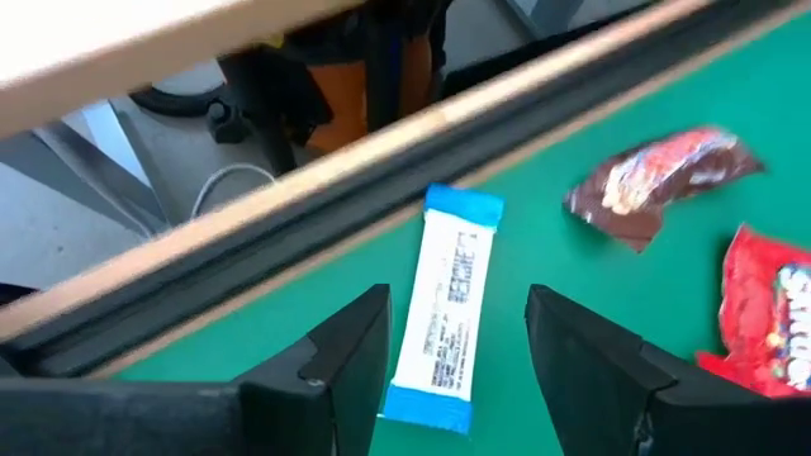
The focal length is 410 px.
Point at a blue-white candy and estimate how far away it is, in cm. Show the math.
Pixel: (442, 322)
Edges: (424, 424), (470, 190)
Size in pixels = √((470 - 424)² + (424 - 190)²) = 238 px
Physical size ≈ 9.4 cm
Distance from the camera = focal length · physical size / size in pixels = 410 · 9.4 / 238 = 16.2 cm
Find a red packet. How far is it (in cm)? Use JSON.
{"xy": [773, 304], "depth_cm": 18.2}
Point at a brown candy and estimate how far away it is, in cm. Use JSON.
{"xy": [659, 184], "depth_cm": 16.9}
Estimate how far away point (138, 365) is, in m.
0.15
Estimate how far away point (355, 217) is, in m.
0.17
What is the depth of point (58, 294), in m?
0.15
